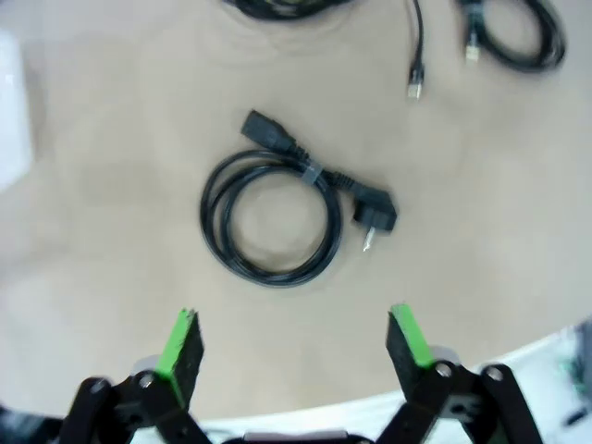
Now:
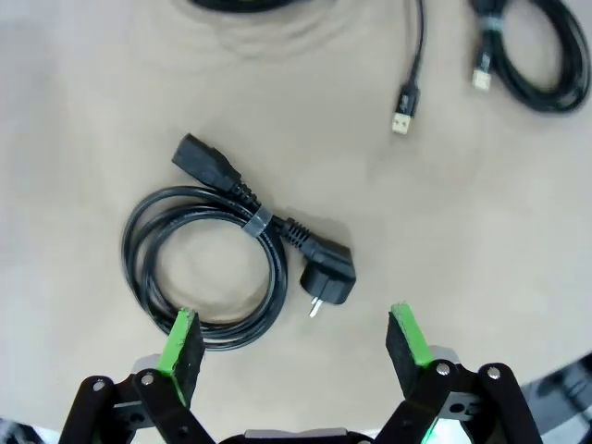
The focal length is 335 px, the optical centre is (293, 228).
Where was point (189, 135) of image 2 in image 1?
[253, 110]
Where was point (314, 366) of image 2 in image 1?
[368, 311]
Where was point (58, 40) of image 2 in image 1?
[138, 48]
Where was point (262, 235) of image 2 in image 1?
[316, 182]
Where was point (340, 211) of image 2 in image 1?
[376, 164]
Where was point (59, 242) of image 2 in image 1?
[141, 211]
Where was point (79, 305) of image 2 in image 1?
[155, 268]
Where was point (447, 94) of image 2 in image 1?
[447, 67]
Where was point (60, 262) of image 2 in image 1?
[141, 229]
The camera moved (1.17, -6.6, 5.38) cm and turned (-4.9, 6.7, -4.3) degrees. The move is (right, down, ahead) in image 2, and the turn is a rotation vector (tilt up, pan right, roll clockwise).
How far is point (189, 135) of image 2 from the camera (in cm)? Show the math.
Same point in image 1: (253, 110)
Lens distortion: too large to triangulate
Depth ≈ 20.0 cm
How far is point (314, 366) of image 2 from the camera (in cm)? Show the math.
Same point in image 1: (368, 311)
Lens distortion: too large to triangulate
Depth ≈ 28.5 cm
